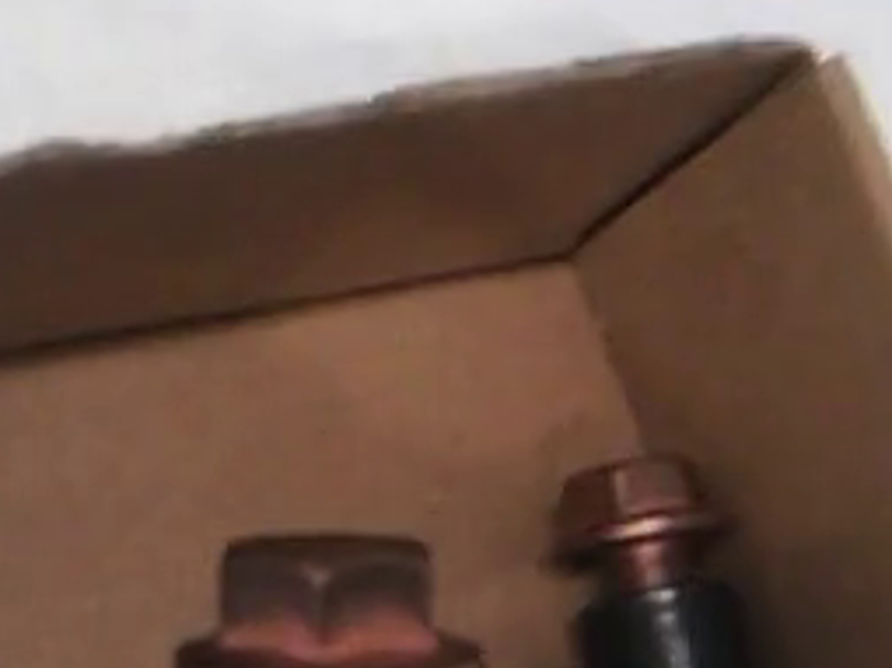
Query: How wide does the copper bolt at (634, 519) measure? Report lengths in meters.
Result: Probably around 0.018 metres.
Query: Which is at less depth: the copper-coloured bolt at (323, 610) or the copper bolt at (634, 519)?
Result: Should be the copper-coloured bolt.
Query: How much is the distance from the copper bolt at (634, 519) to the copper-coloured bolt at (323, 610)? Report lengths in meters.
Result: That's roughly 0.090 metres.
